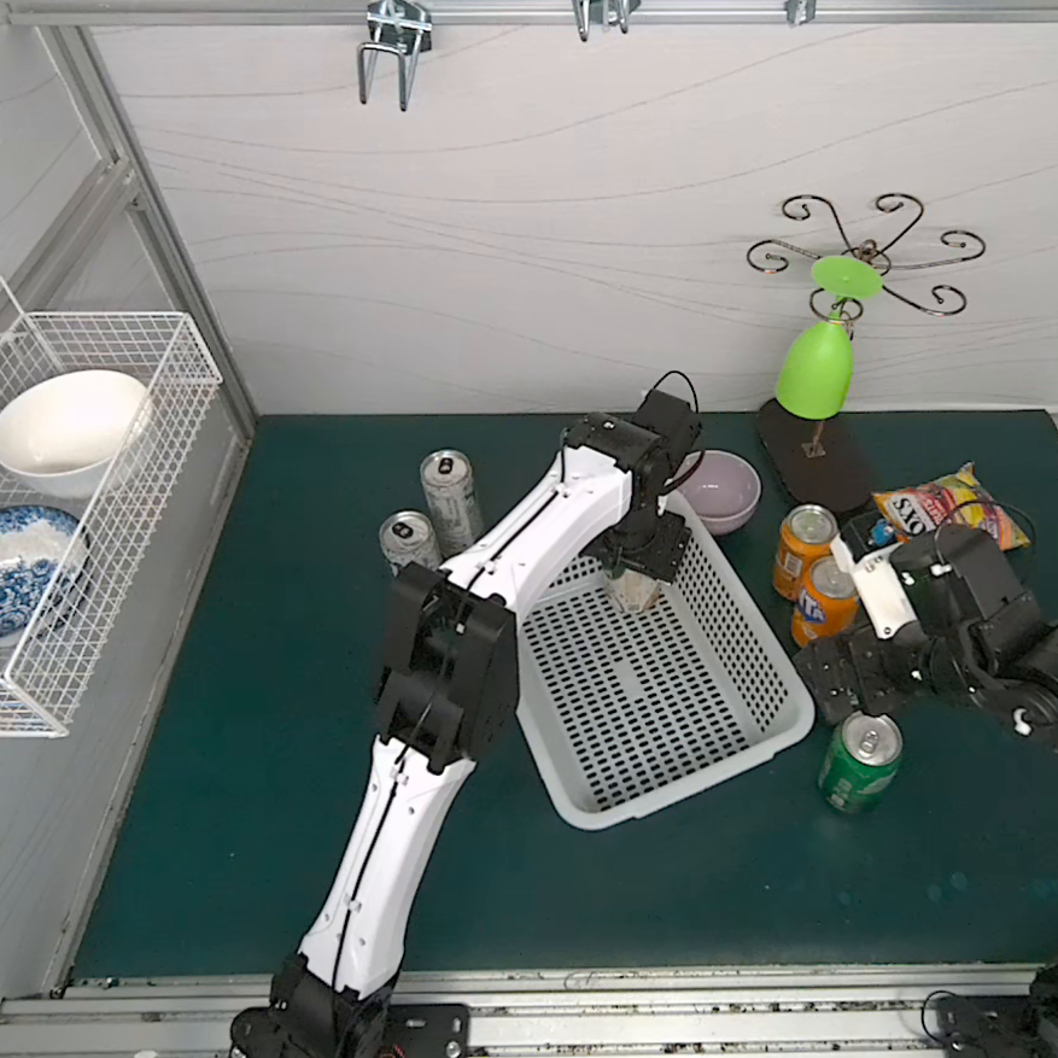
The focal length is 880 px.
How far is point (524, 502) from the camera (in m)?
0.68
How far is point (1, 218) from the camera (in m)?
0.79
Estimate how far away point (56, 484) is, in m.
0.68
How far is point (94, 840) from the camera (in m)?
0.91
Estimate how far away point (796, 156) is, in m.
0.99
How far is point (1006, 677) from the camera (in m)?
0.55
